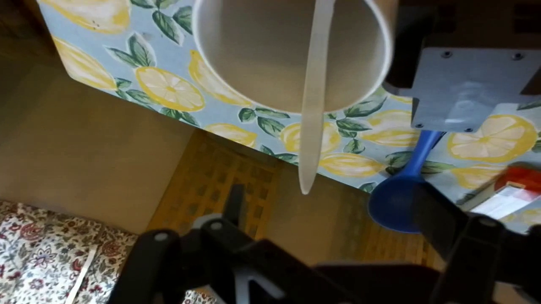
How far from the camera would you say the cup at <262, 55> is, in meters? Estimated at 0.172 m.
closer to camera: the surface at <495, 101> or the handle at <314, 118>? Should be the handle at <314, 118>.
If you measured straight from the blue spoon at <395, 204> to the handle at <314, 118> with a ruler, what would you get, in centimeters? approx 31.7 cm
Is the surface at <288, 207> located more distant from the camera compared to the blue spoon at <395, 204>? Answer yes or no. yes
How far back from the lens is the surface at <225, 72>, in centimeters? Its depth is about 16.3 cm.
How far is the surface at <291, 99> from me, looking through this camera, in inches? Depth: 6.6 in.
